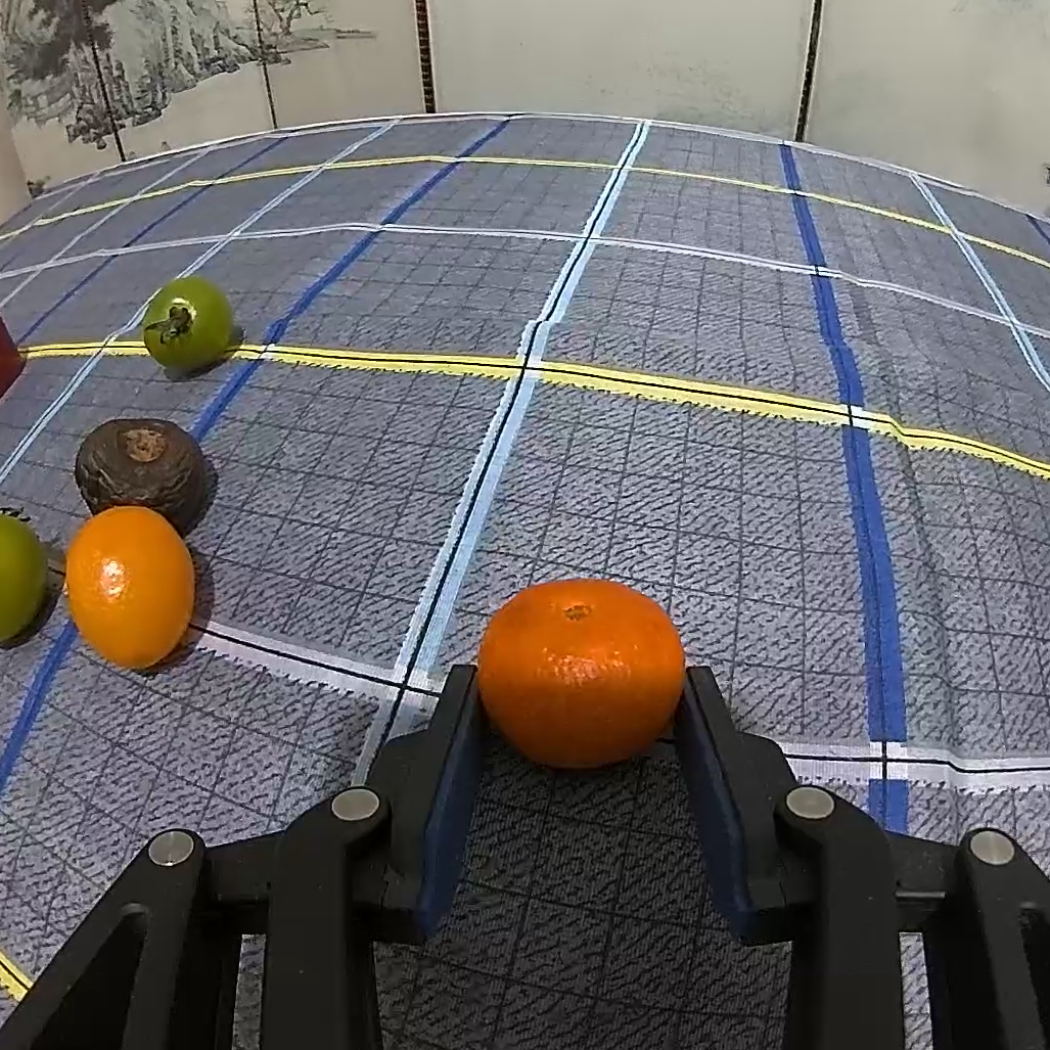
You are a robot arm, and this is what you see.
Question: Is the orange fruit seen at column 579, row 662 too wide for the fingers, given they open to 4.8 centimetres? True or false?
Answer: False

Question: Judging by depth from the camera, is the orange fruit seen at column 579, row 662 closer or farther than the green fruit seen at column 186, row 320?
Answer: Closer

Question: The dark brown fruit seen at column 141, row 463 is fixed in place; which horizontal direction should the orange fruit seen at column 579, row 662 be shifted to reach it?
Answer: Left

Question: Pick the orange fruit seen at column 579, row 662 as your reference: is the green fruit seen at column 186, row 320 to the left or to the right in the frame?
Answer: Left

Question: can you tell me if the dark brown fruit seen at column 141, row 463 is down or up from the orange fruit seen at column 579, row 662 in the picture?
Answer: Up

